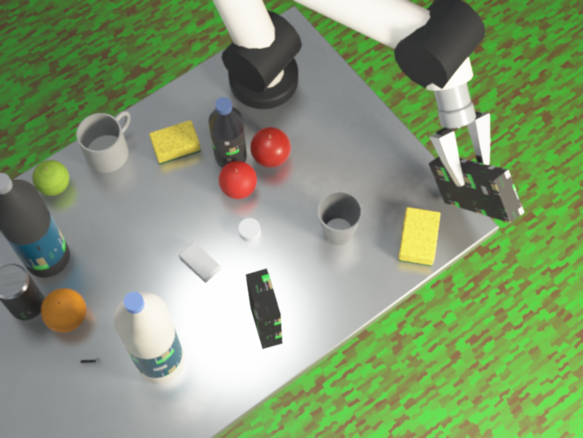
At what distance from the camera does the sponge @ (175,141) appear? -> 190 centimeters.
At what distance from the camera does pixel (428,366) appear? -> 265 centimeters.
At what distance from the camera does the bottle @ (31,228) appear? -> 164 centimeters.
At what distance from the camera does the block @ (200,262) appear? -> 180 centimeters.
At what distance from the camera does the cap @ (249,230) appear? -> 183 centimeters.
